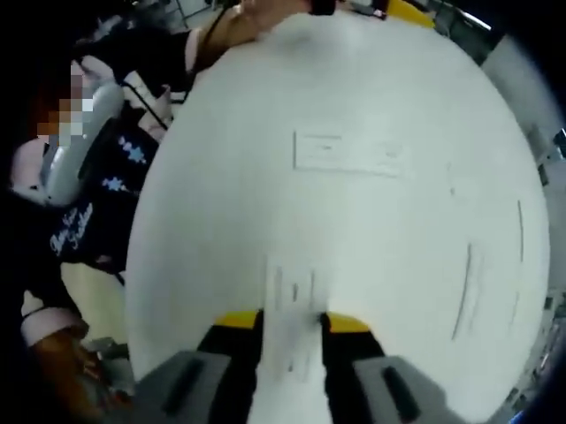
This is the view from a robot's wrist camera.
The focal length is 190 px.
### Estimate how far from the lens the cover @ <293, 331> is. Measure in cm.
about 11.3 cm

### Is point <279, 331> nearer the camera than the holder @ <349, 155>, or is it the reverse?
point <279, 331>

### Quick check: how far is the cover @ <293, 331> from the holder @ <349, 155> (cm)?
about 14.6 cm

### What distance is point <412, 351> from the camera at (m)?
about 0.111 m

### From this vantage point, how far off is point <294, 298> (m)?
about 0.122 m

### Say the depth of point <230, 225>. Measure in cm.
about 13.6 cm

